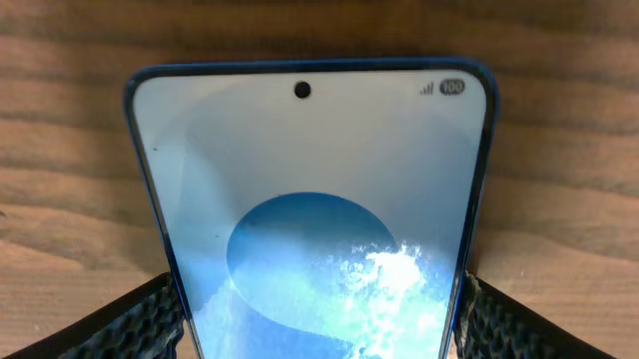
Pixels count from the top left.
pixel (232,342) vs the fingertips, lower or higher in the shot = lower
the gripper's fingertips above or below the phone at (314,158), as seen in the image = below
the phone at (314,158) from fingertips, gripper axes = left by 1 mm, up by 46 mm and back by 7 mm
